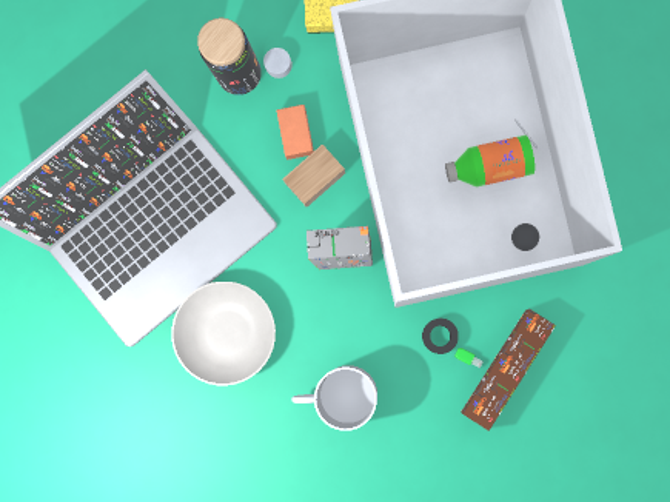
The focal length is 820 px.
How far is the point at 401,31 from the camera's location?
4.019ft

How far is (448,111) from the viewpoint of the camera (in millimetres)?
1304

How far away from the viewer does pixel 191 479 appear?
1273 mm

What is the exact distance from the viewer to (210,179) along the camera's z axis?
51.51 inches

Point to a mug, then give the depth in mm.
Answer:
(344, 398), 1267 mm

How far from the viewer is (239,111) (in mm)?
1329

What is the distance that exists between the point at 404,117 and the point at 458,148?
9.8 centimetres

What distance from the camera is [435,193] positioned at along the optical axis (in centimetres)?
129.2

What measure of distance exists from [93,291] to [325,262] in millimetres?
384

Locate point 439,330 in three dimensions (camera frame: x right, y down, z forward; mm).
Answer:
(164, 123, 1272)

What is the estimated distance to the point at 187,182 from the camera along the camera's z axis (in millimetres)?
1309

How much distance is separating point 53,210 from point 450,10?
64.7cm

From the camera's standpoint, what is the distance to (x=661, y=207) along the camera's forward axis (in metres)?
1.27

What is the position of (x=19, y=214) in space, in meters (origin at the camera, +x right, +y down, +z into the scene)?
(-0.447, -0.051, 1.199)

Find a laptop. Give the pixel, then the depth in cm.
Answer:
[133,208], 131.0 cm

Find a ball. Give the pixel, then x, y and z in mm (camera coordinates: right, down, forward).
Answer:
(525,236), at (289, -22, 1234)
